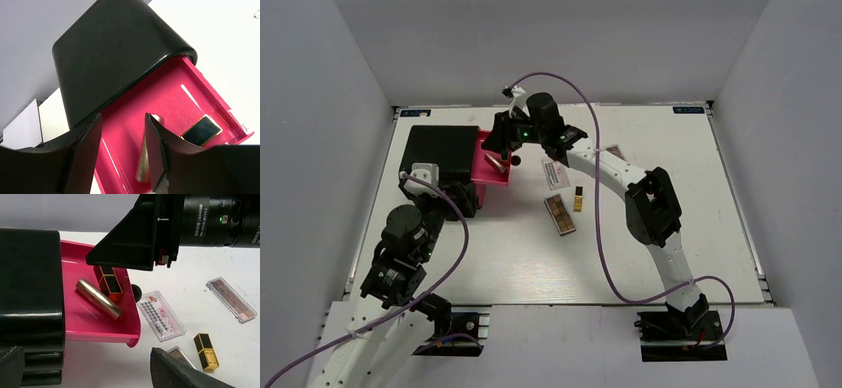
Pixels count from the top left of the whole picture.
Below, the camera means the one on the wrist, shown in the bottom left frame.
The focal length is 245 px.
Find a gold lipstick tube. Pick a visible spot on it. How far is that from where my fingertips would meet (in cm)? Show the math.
Where the fingertips would meet: at (85, 352), depth ≈ 14.9 cm
Gold lipstick tube: at (98, 298), depth ≈ 34.9 cm
Ahead = object depth - fingertip depth = 34.9 - 14.9 = 20.0 cm
Right of the fingertips ≈ 1.1 cm
Down from the fingertips ≈ -5.6 cm
Total distance = √(ahead² + right² + down²) = √(20.0² + 1.1² + (-5.6)²) = 20.8 cm
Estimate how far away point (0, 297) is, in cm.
27.2
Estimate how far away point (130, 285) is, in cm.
35.4
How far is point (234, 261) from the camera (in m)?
0.689
